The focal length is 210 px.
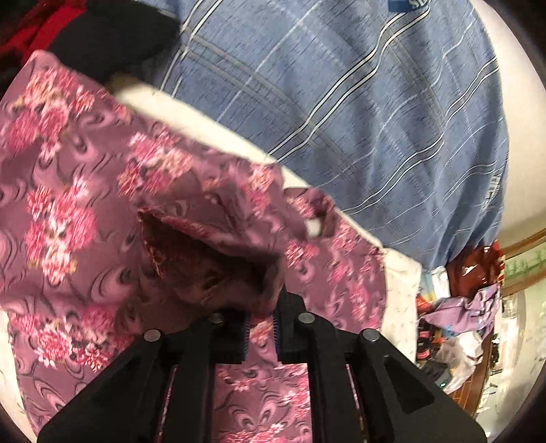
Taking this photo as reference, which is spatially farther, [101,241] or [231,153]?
[231,153]

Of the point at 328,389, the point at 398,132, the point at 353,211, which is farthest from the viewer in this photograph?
the point at 353,211

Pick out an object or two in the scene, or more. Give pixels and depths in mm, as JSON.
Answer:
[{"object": "blue plaid pillow", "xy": [358, 102], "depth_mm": 189}]

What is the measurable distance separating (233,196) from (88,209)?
11.8cm

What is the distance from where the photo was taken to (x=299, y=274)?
0.20 meters

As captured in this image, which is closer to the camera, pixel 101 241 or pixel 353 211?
pixel 101 241

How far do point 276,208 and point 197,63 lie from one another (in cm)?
16.3

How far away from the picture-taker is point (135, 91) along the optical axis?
138 mm

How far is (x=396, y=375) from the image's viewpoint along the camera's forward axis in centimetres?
4.7

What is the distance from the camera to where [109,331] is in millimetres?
89

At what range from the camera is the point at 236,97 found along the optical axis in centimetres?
17.9

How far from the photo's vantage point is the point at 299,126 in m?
0.21

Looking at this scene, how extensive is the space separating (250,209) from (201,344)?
13.6 cm

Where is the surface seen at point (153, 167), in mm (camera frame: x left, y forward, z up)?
(89, 143, 45)

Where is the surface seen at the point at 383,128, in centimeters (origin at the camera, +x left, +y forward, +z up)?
(-14.6, 21.4, 12.0)

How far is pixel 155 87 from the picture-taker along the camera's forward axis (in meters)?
0.15

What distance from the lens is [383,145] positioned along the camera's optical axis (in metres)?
0.23

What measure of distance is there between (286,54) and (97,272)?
233 millimetres
